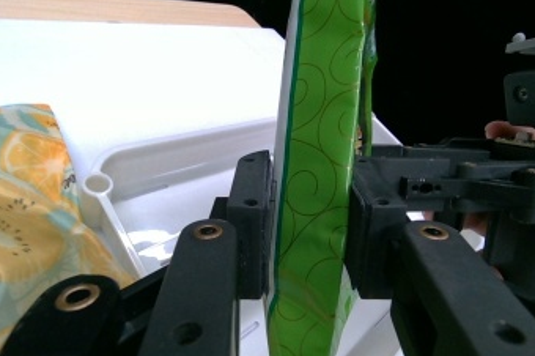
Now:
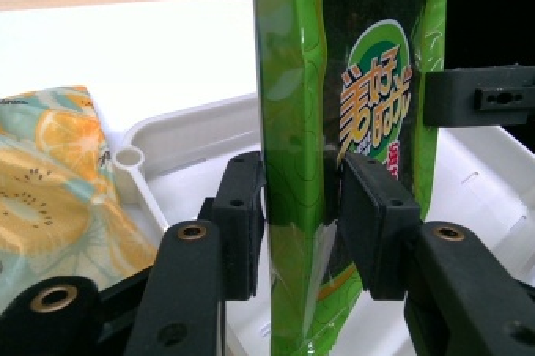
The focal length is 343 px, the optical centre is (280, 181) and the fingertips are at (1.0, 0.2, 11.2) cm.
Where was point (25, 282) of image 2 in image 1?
[4, 308]
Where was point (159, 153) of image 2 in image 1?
[124, 179]
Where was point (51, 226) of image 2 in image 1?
[29, 253]
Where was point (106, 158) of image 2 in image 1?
[71, 181]
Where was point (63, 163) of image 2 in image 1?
[30, 185]
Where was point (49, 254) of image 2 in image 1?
[27, 280]
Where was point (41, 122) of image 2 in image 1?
[7, 142]
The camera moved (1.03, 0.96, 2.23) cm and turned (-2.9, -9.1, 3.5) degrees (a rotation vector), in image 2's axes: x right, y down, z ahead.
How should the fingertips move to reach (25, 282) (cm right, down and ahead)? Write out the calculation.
In image 1: (4, 308)
Lens distortion: small
Corrected for the turn = (4, 308) rotated by (2.9, 9.1, -3.5) degrees = (94, 290)
Parallax in x = 94 − 25 = 69 px
Pixels from centre = 94 − 280 = -186 px
Depth = (focal length × move right − pixels from centre × move ahead) / parallax = (343 × 1.03 − (-186) × 2.23) / 69 = (353.29 − (-414.78)) / 69 = 768.07 / 69 = 11.1 cm
Right of the camera = (x − centre x) × depth / focal length = (25 − 280) × 11.1 / 343 = -8.3 cm
Down from the camera = (y − centre y) × depth / focal length = (282 − 181) × 11.1 / 343 = 3.3 cm
From the fingertips = (right, down, depth) − fingertips = (-8.3, 3.3, 11.1) − (1.0, 0.2, 11.2) = (-9.3, 3.1, -0.1) cm
Between the fingers? no
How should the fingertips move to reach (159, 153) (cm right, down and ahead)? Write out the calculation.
In image 1: (124, 179)
Lens distortion: small
Corrected for the turn = (124, 179) rotated by (2.9, 9.1, -3.5) degrees = (185, 170)
Parallax in x = 185 − 159 = 26 px
Pixels from centre = 185 − 280 = -95 px
Depth = (focal length × move right − pixels from centre × move ahead) / parallax = (343 × 1.03 − (-95) × 2.23) / 26 = (353.29 − (-211.85)) / 26 = 565.14 / 26 = 21.7 cm
Right of the camera = (x − centre x) × depth / focal length = (159 − 280) × 21.7 / 343 = -7.7 cm
Down from the camera = (y − centre y) × depth / focal length = (153 − 181) × 21.7 / 343 = -1.8 cm
From the fingertips = (right, down, depth) − fingertips = (-7.7, -1.8, 21.7) − (1.0, 0.2, 11.2) = (-8.7, -2.0, 10.5) cm
Between the fingers? no
